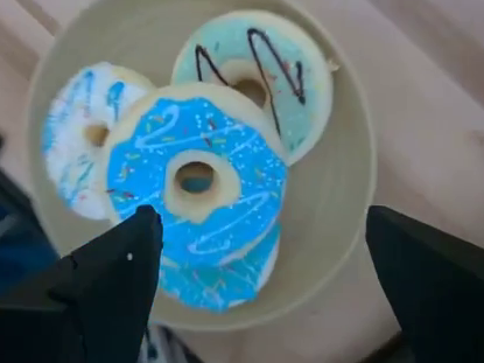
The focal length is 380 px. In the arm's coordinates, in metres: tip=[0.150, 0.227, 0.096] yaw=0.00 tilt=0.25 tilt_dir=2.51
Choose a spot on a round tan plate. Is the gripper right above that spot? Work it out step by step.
Round tan plate: pixel (339, 195)
Spot straight below the gripper: (279, 173)
Error right in the picture: about 0.030 m
Error up in the picture: about -0.023 m
Picture right, in the arm's axes = (cos(yaw), sin(yaw)) = (cos(0.00), sin(0.00)) = (1.000, 0.000)
Picture up, in the arm's axes = (-sin(yaw), cos(yaw)) = (0.000, 1.000)
Move = error right * picture right + error up * picture up = 0.030 * (1.000, 0.000) + (-0.023) * (0.000, 1.000) = (0.030, -0.023) m
Target = tip + move = (0.150, 0.227) + (0.030, -0.023) = (0.180, 0.204) m
Distance to move = sqrt(0.030^2 + (-0.023)^2) = 0.038 m
Lined up (within 0.02 m)? 0.038 >= 0.02, so no
